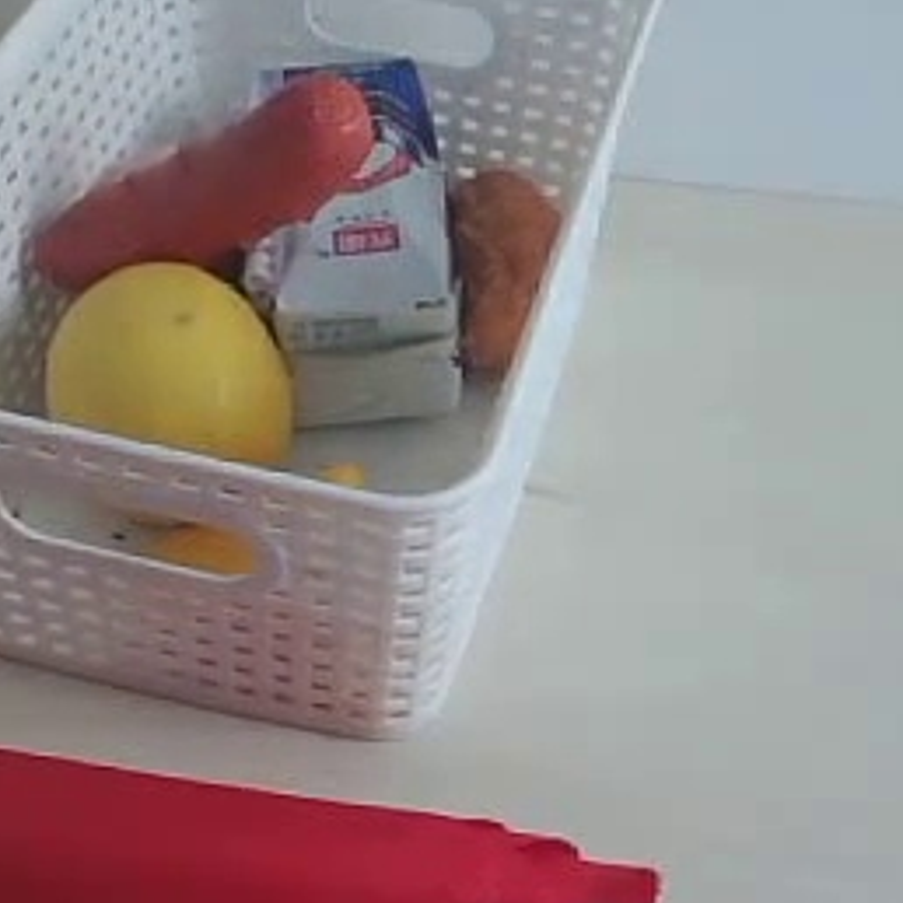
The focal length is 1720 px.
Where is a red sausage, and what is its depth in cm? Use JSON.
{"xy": [218, 194], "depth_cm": 40.9}
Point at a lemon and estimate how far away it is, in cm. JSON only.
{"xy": [162, 358], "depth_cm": 38.9}
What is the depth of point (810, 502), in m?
0.45
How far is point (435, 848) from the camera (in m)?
0.33
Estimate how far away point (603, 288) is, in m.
0.50
